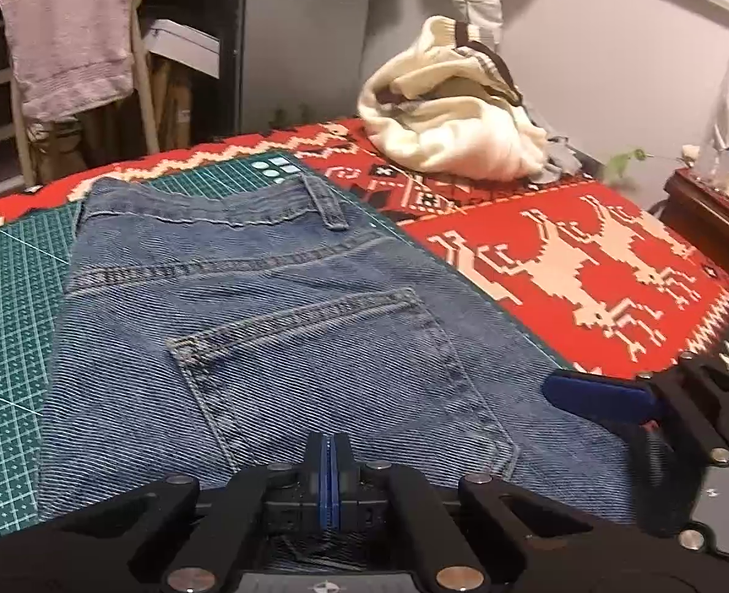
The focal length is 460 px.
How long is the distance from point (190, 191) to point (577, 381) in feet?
0.964

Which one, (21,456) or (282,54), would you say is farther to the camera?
(282,54)

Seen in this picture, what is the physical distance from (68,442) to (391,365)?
0.132m

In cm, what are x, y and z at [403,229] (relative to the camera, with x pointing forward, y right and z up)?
(32.3, 2.8, 4.8)

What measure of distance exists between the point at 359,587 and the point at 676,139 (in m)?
1.274

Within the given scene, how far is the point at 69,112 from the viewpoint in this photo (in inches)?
30.74

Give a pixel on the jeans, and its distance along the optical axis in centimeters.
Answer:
[265, 342], 18.2 centimeters

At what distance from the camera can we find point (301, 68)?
1.460 meters

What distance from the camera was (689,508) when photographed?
9.6 cm

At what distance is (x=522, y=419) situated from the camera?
0.604 ft

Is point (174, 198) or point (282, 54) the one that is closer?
point (174, 198)

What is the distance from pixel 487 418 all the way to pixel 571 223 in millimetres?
272

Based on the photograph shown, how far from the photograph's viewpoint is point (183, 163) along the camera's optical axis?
372mm

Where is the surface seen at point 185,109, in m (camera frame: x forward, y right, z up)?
(1.392, -0.599, 0.658)

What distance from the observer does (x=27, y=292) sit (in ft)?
0.707

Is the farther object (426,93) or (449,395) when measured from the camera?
(426,93)

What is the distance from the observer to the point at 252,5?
1208 millimetres

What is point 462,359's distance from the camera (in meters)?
0.202

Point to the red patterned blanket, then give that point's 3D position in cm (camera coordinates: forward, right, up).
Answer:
(603, 256), at (34.8, 20.3, 3.8)
